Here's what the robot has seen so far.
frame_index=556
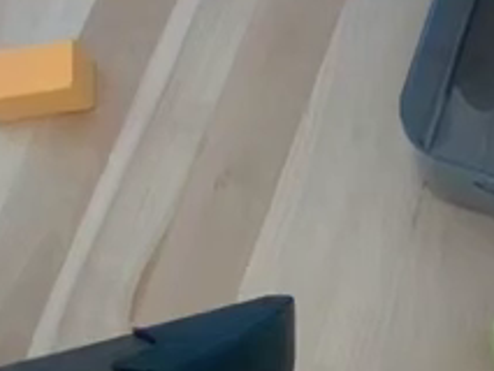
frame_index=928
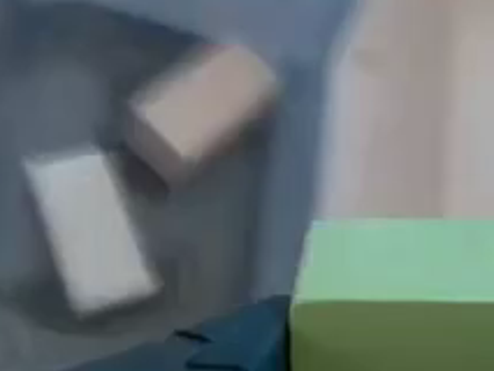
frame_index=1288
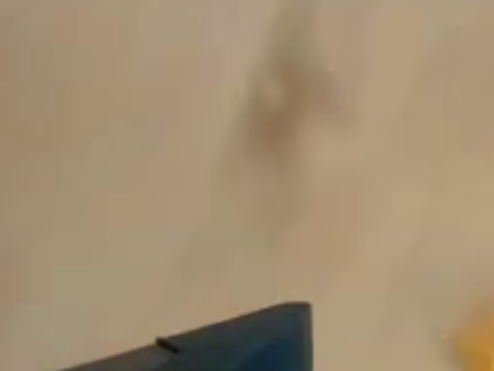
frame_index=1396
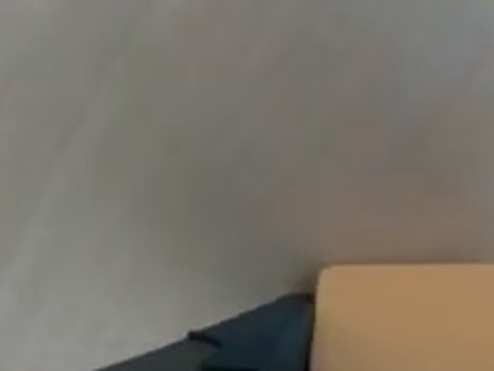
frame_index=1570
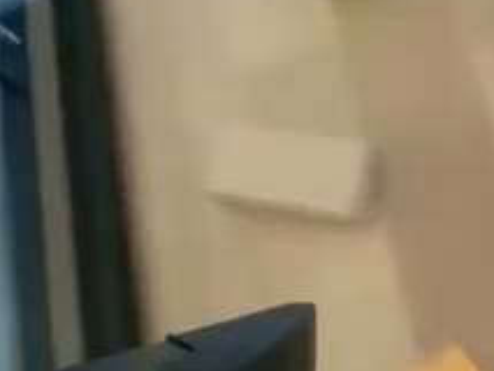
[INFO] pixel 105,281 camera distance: 12 inches
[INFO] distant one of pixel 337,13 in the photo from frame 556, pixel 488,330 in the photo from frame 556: pixel 337,13 in the photo from frame 556
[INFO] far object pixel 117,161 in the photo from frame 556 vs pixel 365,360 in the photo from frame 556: pixel 117,161 in the photo from frame 556
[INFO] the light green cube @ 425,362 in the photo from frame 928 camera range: 3 inches
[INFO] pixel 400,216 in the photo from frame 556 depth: 15 inches
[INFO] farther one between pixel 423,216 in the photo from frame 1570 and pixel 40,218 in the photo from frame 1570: pixel 40,218 in the photo from frame 1570
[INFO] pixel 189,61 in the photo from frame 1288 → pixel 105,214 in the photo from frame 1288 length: 2 inches
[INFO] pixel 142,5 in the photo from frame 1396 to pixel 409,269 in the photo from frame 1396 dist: 2 inches
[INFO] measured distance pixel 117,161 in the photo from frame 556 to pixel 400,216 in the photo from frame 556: 6 inches
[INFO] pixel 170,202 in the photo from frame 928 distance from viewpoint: 13 inches
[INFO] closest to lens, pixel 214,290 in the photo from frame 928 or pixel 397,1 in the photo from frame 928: pixel 214,290 in the photo from frame 928
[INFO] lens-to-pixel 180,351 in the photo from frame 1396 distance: 3 inches
